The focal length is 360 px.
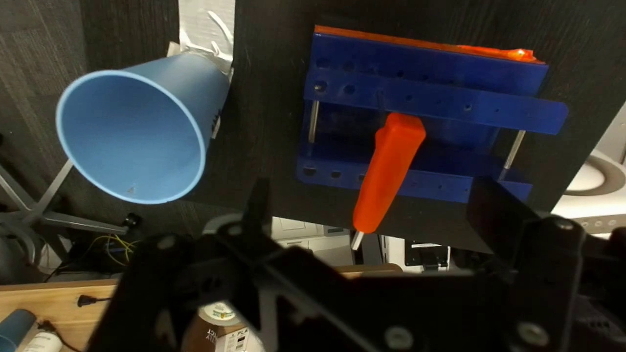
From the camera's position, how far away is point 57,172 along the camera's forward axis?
149.4cm

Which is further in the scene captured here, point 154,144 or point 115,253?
point 115,253

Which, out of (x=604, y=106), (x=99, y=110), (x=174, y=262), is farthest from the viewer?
(x=604, y=106)

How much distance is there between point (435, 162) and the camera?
29.8 cm

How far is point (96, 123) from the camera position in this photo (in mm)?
244

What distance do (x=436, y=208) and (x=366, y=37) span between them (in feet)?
0.671

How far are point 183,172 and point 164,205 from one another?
55.86 inches

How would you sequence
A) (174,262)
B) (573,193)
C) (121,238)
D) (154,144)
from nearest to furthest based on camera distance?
(174,262)
(154,144)
(573,193)
(121,238)

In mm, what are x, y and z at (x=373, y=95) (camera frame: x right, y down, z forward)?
(42, -59, 257)

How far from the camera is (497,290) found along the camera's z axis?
0.086m

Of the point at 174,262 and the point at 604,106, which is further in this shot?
the point at 604,106

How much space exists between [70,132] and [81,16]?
0.155 meters

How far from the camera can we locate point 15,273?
1122mm

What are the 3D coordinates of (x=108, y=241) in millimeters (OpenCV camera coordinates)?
(-966, 301, 1682)

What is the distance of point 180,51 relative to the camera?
0.321m

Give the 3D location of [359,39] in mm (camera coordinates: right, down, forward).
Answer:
(31, -98, 256)

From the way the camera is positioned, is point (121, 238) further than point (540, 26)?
Yes

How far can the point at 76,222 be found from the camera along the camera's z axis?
151.8 cm

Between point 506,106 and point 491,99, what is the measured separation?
1.3 centimetres

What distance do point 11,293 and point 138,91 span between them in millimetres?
952

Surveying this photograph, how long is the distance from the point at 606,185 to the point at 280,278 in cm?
136.8

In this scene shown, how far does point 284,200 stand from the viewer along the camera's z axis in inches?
15.65

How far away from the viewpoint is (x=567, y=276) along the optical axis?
86 mm
